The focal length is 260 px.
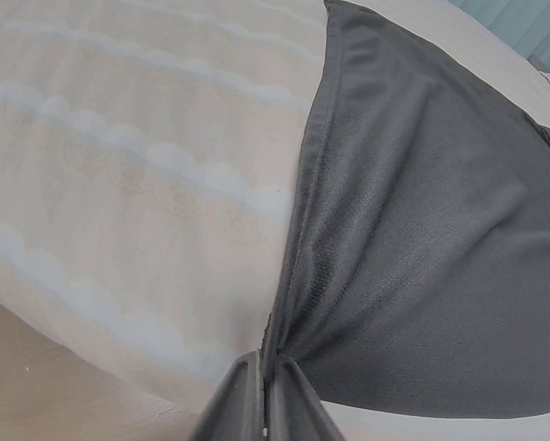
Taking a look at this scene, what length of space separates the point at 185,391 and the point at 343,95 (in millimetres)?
195

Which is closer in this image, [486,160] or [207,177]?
[207,177]

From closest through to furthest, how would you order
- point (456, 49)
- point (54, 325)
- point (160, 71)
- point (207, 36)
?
1. point (54, 325)
2. point (160, 71)
3. point (207, 36)
4. point (456, 49)

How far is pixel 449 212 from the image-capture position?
14.9 centimetres

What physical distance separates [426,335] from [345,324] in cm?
5.0

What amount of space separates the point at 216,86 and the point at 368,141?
0.331 feet

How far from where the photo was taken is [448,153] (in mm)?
176

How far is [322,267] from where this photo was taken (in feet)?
0.379

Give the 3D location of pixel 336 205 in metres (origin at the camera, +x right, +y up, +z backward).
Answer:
(0.031, 0.007, -0.128)

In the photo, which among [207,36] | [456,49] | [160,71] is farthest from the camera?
[456,49]

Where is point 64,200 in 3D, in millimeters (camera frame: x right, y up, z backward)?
(-98, 10, -100)

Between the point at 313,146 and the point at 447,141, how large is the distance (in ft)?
0.406

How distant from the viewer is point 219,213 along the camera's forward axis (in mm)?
116

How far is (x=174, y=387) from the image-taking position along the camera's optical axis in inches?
3.52

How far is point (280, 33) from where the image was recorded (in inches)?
8.05

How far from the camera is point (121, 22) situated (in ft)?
0.548

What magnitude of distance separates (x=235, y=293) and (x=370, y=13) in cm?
34.4

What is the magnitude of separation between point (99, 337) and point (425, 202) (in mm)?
184

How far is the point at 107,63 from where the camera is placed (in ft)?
0.467

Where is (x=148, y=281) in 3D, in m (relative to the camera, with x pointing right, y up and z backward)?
(-0.051, -0.025, -0.097)

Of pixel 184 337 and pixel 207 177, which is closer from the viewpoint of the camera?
pixel 184 337

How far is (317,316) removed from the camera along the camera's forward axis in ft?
0.356

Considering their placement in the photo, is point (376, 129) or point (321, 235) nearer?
point (321, 235)
